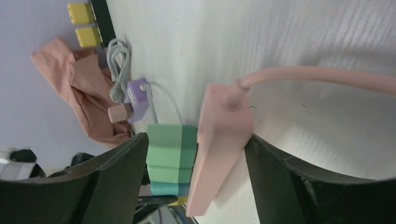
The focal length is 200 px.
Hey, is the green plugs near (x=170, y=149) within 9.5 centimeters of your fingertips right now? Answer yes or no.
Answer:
yes
